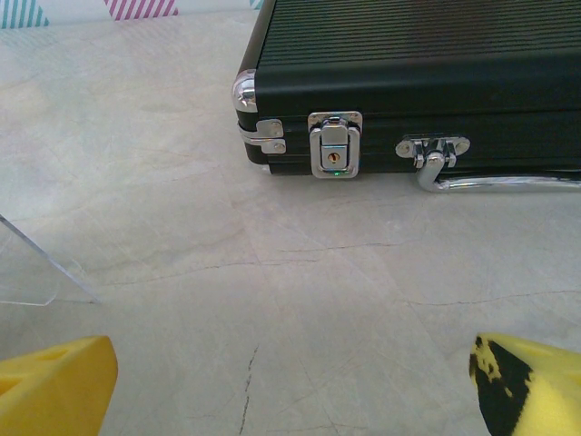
The point at (331, 308) is how far from the camera?
169 millimeters
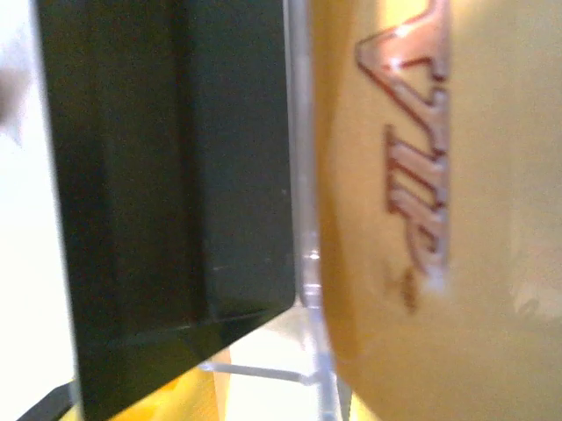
The point at (302, 276) is how far from the camera?
117 millimeters
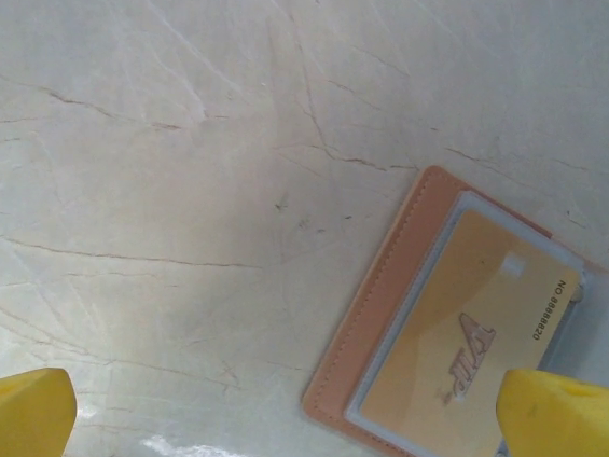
The point at (355, 404) is how far from the camera?
155 millimeters
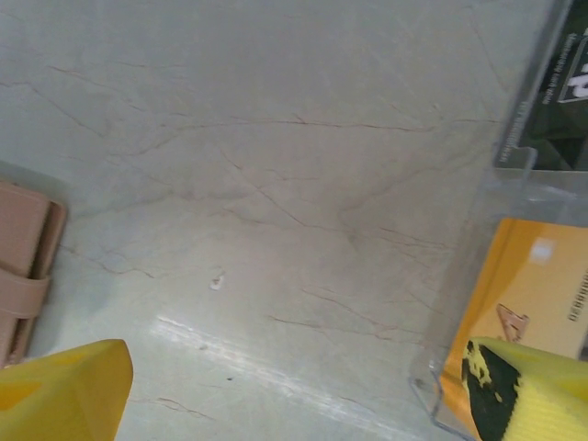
The point at (332, 306) is how far from the camera?
176 millimeters
